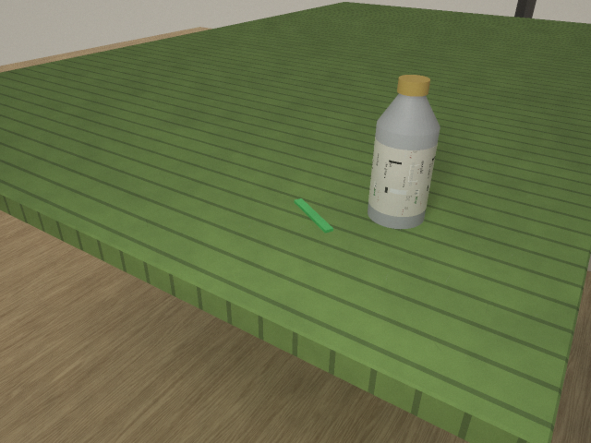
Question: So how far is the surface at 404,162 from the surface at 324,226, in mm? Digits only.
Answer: 105

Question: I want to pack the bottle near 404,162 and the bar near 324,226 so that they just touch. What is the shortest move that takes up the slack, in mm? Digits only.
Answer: 50

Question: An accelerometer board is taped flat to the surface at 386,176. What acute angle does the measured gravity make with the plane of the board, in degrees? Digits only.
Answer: 0

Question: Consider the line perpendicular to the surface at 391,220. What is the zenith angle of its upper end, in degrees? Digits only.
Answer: 90

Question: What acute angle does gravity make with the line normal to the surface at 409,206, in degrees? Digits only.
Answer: 90

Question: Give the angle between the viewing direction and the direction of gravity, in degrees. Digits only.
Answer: 59

